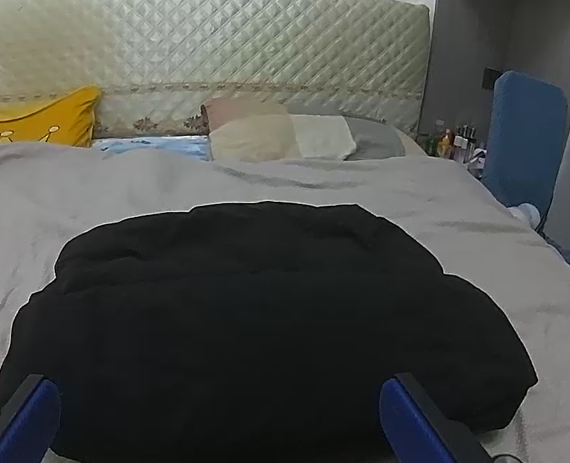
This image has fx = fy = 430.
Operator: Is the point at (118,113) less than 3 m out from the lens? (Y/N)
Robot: Y.
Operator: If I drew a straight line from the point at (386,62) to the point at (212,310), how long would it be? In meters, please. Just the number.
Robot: 1.299
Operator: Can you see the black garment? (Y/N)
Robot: Y.
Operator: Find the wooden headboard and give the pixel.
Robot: Wooden headboard not visible.
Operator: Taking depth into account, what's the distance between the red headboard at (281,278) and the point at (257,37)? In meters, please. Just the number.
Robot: No red headboard in view.
